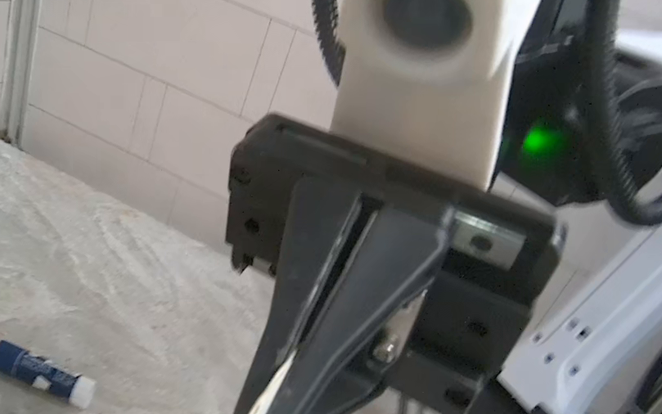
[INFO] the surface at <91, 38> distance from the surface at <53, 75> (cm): 9
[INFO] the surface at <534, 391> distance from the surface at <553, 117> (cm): 30
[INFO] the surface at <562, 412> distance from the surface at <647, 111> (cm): 27
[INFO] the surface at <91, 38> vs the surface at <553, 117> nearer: surface at <553, 117>
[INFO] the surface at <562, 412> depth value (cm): 48
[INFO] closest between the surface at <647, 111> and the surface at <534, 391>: surface at <647, 111>
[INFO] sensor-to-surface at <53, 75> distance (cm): 83
